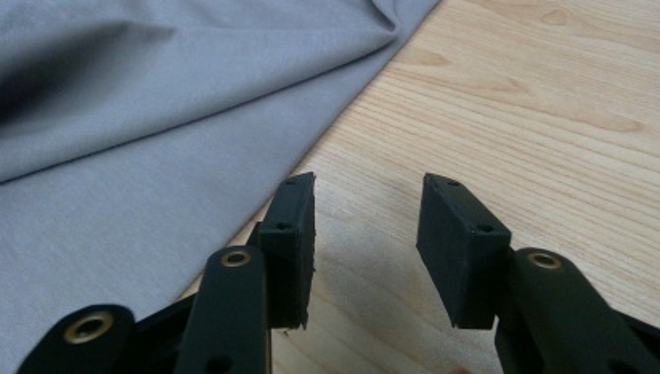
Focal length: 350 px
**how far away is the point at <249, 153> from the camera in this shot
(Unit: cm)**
14.1cm

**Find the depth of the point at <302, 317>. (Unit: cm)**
7.8cm

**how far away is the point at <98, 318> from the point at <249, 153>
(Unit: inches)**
3.6in

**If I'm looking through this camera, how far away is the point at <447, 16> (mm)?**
182mm

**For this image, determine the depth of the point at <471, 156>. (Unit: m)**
0.138m

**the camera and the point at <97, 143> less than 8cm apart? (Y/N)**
N

